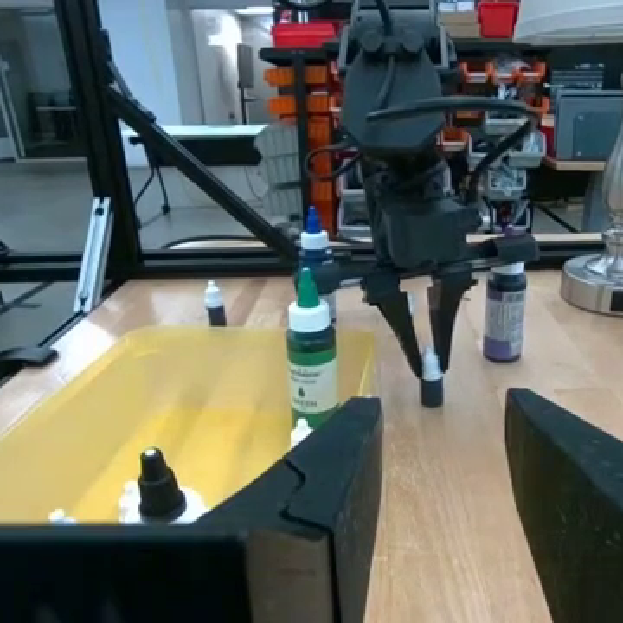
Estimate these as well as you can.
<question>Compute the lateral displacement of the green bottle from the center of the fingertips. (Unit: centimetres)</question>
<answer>6.2 cm left</answer>
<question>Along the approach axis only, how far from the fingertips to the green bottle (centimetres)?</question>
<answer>about 24.0 cm</answer>
